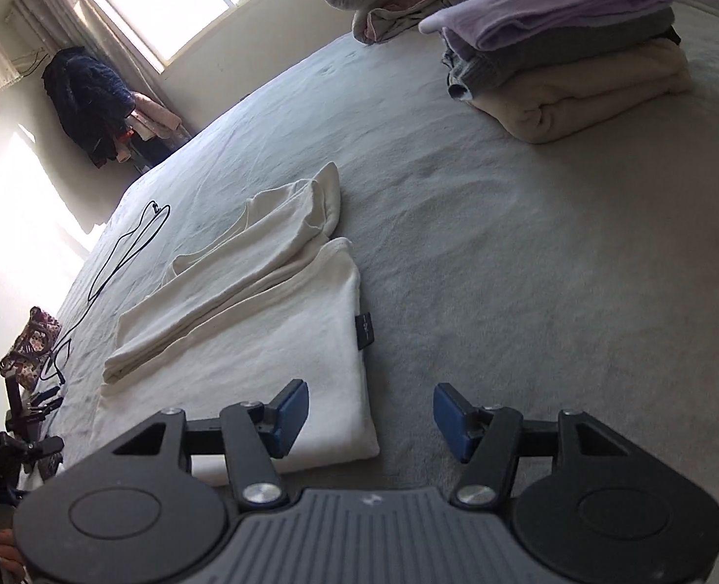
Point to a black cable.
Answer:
[122, 255]

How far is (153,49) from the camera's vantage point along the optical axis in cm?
188.1

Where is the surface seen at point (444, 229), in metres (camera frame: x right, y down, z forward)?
(0.056, -0.042, 0.234)

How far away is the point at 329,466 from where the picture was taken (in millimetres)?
161

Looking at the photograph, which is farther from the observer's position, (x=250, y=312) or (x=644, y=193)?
(x=250, y=312)

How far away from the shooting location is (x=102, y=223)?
6.532 ft

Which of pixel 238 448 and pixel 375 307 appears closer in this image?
pixel 238 448

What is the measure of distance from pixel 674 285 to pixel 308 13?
244.1cm

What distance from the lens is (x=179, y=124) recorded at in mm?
2159

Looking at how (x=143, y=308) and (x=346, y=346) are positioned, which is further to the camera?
(x=143, y=308)

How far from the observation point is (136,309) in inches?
16.11

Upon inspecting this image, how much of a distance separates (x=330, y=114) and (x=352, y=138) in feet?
0.465

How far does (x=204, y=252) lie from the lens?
428mm

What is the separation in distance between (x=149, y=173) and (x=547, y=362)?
1834mm

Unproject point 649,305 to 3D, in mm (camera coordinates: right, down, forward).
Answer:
(133, 5, 129)

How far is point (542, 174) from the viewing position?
21.5 cm

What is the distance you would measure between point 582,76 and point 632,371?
0.203 metres

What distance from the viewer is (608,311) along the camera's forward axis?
0.460 feet
